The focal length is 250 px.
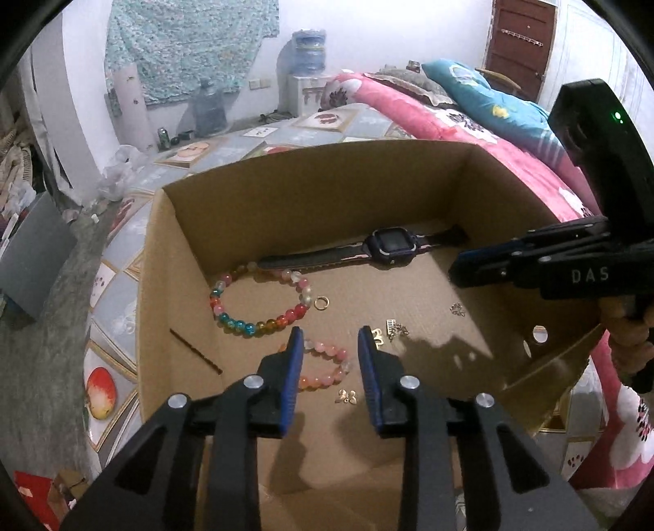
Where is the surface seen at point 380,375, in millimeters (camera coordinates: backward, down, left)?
(-81, 35, -19)

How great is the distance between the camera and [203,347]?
0.158m

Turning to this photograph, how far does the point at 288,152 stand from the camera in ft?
0.554

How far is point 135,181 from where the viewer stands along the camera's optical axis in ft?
1.160

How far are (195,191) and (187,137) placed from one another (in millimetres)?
1985

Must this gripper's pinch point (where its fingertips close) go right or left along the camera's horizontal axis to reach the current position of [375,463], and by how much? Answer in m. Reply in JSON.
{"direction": "right", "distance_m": 0.035}

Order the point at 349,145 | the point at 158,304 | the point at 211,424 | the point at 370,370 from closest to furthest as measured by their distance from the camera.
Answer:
the point at 211,424 → the point at 370,370 → the point at 158,304 → the point at 349,145

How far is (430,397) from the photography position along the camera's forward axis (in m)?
0.066

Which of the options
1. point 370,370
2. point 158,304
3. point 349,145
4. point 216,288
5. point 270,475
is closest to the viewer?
point 370,370

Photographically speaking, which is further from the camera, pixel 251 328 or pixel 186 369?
pixel 251 328

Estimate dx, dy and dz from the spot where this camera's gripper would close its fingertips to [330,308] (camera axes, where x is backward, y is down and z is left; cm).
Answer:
(-8.8, -0.6, -0.3)

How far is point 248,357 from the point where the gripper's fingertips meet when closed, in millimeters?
93

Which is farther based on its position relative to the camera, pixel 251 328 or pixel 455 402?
pixel 251 328

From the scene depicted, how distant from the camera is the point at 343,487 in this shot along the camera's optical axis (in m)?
0.131

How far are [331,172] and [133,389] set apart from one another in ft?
0.865

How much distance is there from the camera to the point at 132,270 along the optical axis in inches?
9.22

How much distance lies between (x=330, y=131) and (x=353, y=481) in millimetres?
532

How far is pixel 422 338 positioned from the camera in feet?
0.665

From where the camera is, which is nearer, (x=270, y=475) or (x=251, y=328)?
(x=270, y=475)

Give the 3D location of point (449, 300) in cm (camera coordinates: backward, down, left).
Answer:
(-22.5, 2.5, -12.0)

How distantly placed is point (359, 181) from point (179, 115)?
2.020m

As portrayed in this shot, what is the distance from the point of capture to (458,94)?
52.5cm

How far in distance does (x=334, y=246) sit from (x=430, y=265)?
10.4 cm

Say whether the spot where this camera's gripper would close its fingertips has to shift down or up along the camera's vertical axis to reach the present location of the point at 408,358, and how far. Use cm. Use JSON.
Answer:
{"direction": "down", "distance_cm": 3.4}

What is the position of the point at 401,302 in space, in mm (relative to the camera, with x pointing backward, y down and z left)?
(-224, 25, -69)

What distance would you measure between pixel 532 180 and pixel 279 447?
1.849ft

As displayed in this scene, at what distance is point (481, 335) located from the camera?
0.667 feet
